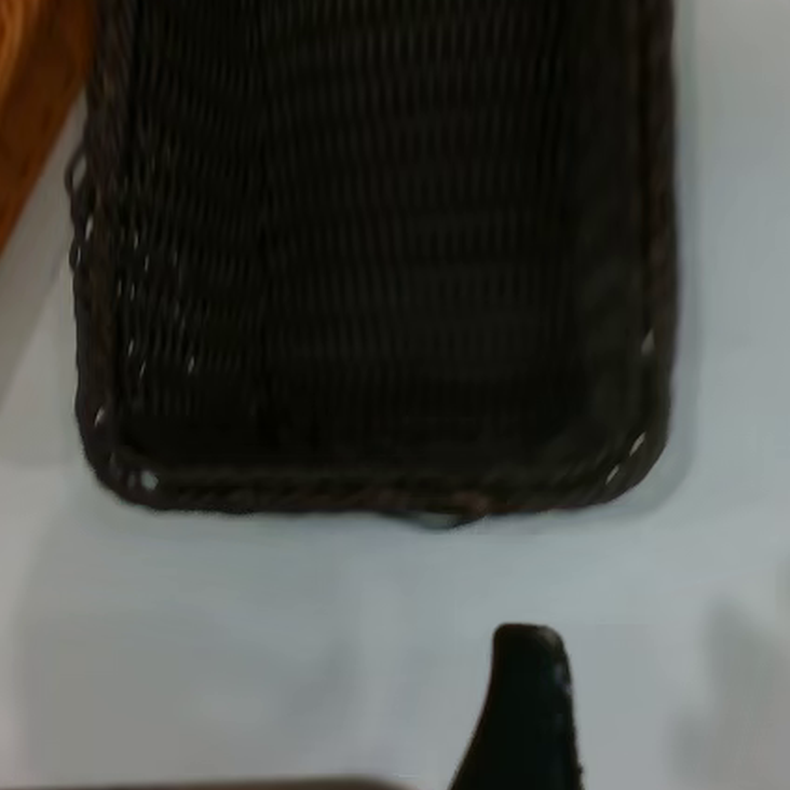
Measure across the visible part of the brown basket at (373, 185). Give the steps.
Physical span ≈ 20.8 cm
Edge pixels: (77, 228), (673, 228)
Span in the image = 673 − 77 = 596 px
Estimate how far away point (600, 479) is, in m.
0.344
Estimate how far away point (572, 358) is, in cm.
43.6
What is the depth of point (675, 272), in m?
0.352
